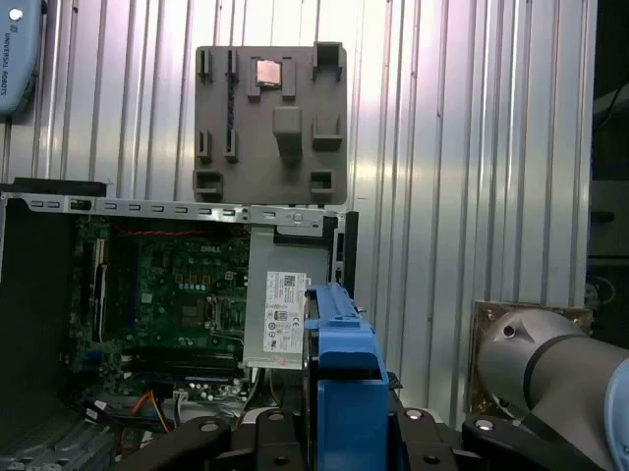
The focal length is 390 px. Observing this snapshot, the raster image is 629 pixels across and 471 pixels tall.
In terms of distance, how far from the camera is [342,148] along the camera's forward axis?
1.746 feet

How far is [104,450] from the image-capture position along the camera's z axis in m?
0.429

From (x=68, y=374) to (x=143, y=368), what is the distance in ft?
0.337

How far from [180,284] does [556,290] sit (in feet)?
1.691

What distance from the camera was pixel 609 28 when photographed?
1352 mm

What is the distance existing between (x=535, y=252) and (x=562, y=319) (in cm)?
9.6

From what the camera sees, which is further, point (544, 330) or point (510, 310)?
point (510, 310)

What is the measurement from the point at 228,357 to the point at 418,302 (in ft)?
0.873

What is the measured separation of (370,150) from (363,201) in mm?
72

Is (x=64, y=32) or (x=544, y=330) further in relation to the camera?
(x=64, y=32)

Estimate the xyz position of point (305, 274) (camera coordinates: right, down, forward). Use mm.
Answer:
(-7, 32, 377)

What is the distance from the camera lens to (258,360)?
1.232ft

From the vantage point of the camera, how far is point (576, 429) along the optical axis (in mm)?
339

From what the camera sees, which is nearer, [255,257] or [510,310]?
[255,257]

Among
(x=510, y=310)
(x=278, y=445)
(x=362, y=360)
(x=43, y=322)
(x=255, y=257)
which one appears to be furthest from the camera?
(x=510, y=310)

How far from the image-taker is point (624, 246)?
988 mm

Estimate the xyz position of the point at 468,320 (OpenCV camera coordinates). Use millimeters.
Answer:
(215, 110, 538)

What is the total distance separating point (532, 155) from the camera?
54.3 centimetres

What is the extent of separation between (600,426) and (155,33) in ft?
2.226

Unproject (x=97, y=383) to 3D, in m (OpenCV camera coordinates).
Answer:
(-0.282, 0.186, 0.506)

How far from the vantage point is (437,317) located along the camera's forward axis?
537mm

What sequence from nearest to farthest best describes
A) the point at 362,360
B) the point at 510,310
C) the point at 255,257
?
1. the point at 362,360
2. the point at 255,257
3. the point at 510,310

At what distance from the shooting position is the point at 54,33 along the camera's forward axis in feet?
1.763
